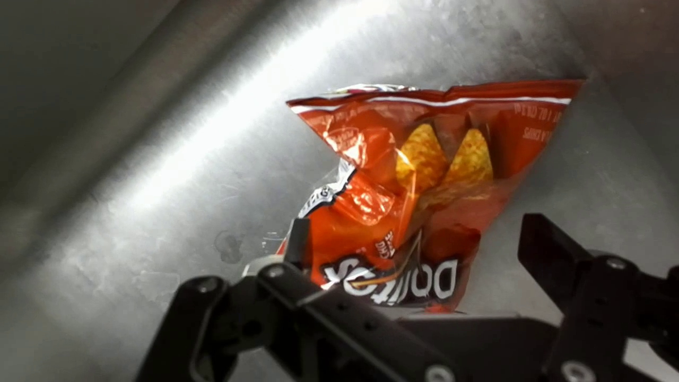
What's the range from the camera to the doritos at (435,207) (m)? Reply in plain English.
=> Its depth is about 0.177 m.
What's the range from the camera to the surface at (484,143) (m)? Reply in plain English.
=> Its depth is about 0.164 m.
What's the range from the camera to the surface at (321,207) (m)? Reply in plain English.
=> Its depth is about 0.203 m.
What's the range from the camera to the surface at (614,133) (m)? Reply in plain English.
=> Its depth is about 0.202 m.
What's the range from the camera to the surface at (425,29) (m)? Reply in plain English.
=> Its depth is about 0.203 m.
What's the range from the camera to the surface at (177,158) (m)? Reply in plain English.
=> Its depth is about 0.247 m.
